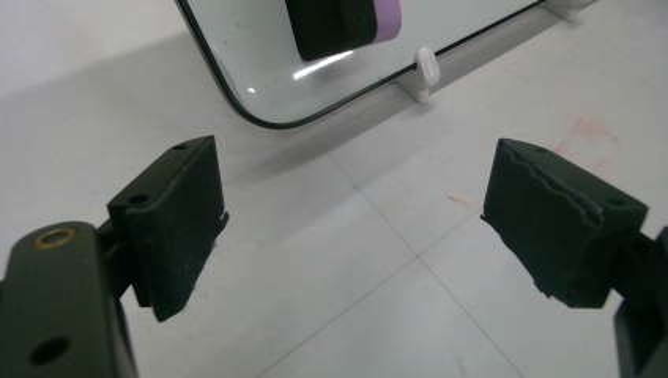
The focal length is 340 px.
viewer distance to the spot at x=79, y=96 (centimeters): 22
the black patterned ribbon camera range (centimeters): black patterned ribbon not visible
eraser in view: YES
